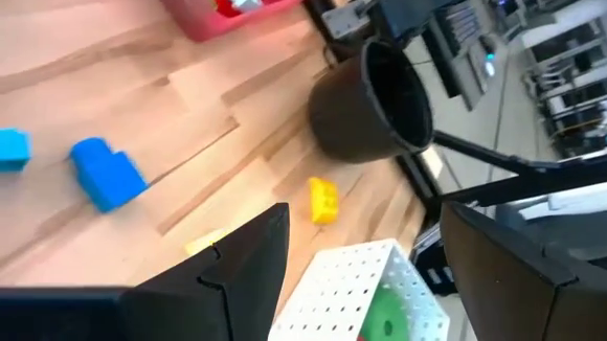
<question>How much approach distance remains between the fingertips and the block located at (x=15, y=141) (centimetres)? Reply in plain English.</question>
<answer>For the fingertips to be even with the block located at (x=15, y=141), the arm must advance 12.1 cm.</answer>
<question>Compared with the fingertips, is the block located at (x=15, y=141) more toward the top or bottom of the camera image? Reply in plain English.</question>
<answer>The block located at (x=15, y=141) is nearer the top of the camera image than the fingertips.</answer>
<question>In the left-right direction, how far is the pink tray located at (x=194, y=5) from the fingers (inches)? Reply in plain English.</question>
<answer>For the fingers to line up with the pink tray located at (x=194, y=5), the hand should shift 6.6 in left.</answer>
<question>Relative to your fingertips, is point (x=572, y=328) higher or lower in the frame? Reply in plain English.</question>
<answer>In the frame, point (x=572, y=328) appears lower than the fingertips.</answer>
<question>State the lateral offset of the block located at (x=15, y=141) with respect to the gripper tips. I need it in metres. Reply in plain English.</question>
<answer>Laterally, the block located at (x=15, y=141) lies away from the gripper tips by 0.231 m left.</answer>
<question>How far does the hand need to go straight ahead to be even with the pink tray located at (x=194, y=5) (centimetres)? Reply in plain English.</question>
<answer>Along the tool axis, the pink tray located at (x=194, y=5) sits beyond the tool tip by 30.6 cm.</answer>
